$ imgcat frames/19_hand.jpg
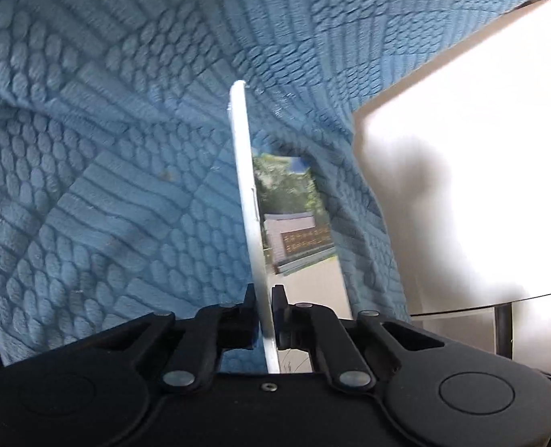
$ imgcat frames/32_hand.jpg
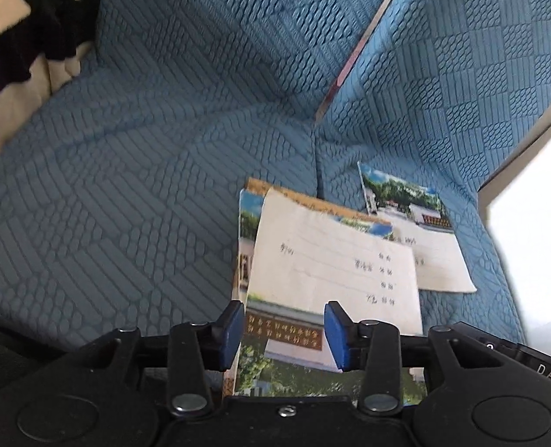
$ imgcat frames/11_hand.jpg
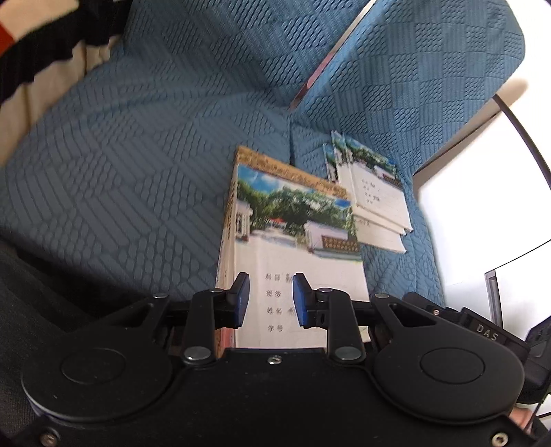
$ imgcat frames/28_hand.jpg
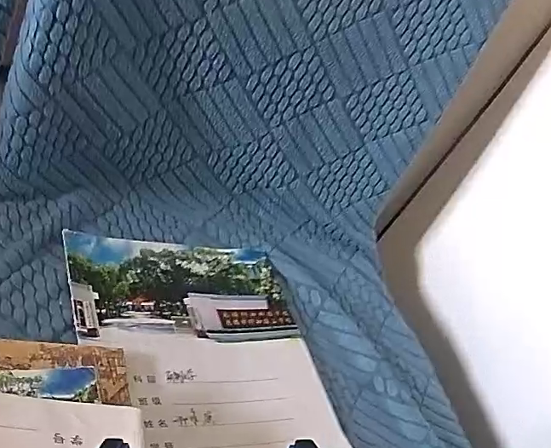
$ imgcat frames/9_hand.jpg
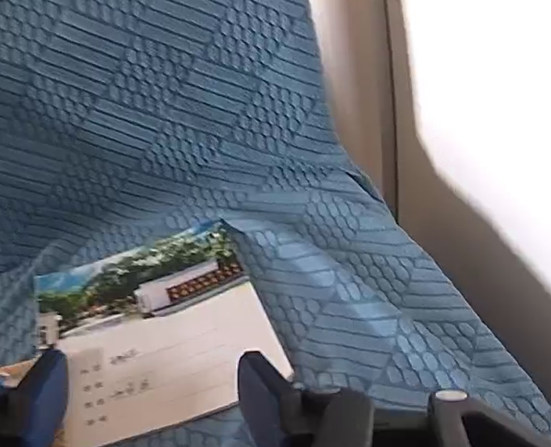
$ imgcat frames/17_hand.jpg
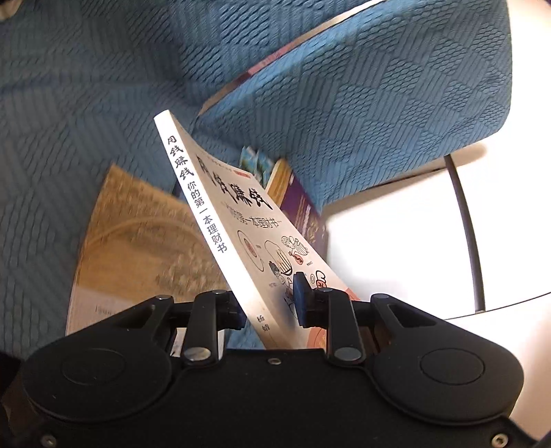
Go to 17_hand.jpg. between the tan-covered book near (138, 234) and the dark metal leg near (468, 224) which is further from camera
The dark metal leg
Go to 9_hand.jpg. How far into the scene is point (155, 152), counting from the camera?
18.2 in
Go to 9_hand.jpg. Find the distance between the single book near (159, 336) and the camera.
14.5 in
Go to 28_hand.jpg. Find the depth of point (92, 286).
16.7 in
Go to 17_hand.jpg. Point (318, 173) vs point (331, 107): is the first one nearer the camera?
Nope
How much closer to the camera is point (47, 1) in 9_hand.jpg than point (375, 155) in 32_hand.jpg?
5.1 in
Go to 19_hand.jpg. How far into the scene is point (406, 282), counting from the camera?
16.7 in
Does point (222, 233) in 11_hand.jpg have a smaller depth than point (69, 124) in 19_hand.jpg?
Nope
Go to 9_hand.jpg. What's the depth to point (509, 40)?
13.6 in
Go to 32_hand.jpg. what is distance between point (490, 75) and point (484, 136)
4.9 in
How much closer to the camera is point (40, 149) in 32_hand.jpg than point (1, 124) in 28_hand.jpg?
5.6 in
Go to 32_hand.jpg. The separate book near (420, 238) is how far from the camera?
16.8 in
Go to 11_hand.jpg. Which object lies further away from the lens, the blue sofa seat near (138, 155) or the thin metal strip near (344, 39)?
The thin metal strip
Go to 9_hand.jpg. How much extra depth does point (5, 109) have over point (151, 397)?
3.2 in
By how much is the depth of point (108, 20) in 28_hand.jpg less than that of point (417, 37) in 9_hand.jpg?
2.7 in
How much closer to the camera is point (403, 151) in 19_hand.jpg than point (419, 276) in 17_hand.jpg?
5.5 in
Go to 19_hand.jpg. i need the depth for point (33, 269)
4.5 in
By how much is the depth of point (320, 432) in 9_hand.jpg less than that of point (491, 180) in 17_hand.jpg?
15.8 in
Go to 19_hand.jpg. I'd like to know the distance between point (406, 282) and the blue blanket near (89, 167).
16.9 in
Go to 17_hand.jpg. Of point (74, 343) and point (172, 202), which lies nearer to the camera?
Point (74, 343)
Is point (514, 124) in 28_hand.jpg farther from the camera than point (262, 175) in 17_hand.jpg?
Yep
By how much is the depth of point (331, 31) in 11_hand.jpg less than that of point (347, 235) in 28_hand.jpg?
10.2 in
